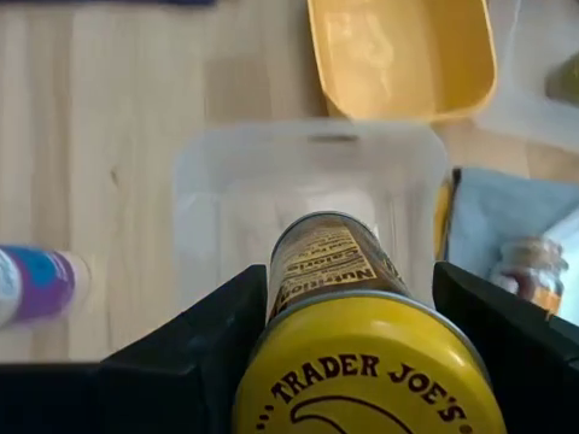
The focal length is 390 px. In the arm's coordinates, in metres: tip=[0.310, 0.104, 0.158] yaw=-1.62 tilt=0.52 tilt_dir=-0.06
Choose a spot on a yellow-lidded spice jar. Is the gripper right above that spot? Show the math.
Yellow-lidded spice jar: at (343, 316)
Going straight down, the gripper lands at: (350, 283)
Error right in the picture ≈ -0.006 m
Error up in the picture ≈ -0.005 m
Picture right, in the arm's axes = (cos(yaw), sin(yaw)) = (cos(-1.62), sin(-1.62)) = (-0.049, -0.999)
Picture up, in the arm's axes = (-sin(yaw), cos(yaw)) = (0.999, -0.049)
Move = error right × picture right + error up × picture up = -0.006 × (-0.049, -0.999) + (-0.005) × (0.999, -0.049) = (-0.005, 0.006) m
Goal = tip + move = (0.310, 0.104) + (-0.005, 0.006) = (0.305, 0.110) m
Distance to move = √((-0.005)² + 0.006²) = 0.008 m
Lined up (within 0.02 m)? 0.008 < 0.02, so yes
